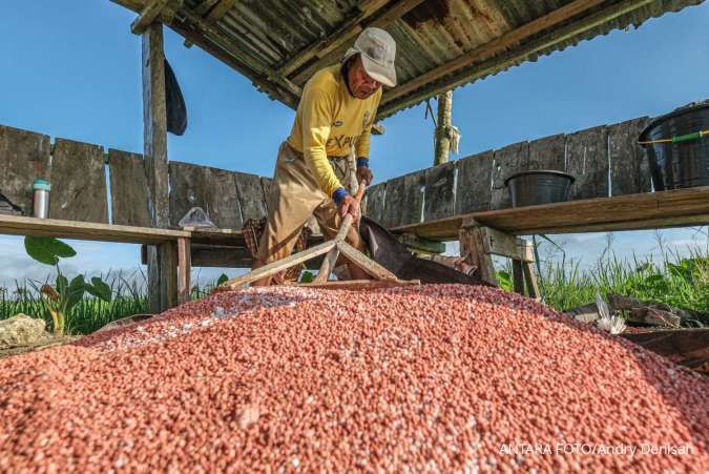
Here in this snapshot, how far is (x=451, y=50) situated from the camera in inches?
135

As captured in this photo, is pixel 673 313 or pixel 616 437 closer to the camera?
pixel 616 437

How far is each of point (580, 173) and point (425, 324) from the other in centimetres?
270

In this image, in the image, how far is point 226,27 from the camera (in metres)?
3.64

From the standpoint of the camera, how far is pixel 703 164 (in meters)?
2.25

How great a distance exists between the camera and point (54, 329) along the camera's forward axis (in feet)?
9.58

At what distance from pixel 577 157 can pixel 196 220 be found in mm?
3288

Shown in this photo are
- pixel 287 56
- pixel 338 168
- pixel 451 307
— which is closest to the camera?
pixel 451 307

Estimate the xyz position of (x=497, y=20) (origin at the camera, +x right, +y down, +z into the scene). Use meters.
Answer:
(1.09, -1.65, 3.04)

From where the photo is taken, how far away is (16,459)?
708mm

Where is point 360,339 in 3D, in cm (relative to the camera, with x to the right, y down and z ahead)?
(2, 29, 112)

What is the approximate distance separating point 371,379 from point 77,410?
629mm

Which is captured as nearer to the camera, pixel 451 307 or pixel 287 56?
pixel 451 307

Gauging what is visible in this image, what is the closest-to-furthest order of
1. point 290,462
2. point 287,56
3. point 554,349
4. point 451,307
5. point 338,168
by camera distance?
point 290,462
point 554,349
point 451,307
point 338,168
point 287,56

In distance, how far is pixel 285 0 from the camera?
3176 mm

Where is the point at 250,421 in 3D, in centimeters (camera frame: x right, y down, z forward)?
(-21, 37, 80)

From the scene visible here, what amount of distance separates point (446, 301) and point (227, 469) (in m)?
0.96

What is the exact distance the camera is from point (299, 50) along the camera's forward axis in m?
3.64

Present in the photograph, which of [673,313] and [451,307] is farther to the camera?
[673,313]

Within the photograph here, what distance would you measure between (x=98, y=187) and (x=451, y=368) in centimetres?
360

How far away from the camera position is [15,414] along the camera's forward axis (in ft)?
2.74

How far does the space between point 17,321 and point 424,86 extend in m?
3.67

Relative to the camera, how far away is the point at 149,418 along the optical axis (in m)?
0.81
